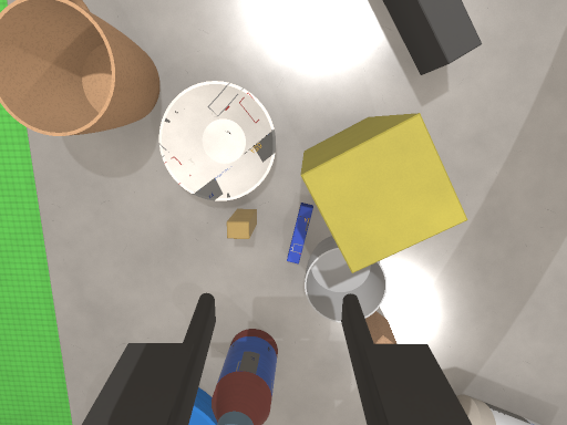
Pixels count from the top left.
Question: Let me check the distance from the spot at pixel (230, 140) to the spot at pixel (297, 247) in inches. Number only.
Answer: 5

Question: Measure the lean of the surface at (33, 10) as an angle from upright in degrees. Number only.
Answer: 1

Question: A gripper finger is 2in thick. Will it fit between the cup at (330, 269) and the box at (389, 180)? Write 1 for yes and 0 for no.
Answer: 0

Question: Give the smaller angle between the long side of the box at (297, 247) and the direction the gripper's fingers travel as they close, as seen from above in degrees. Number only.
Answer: 77

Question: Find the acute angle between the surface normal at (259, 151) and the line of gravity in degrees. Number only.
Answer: 45

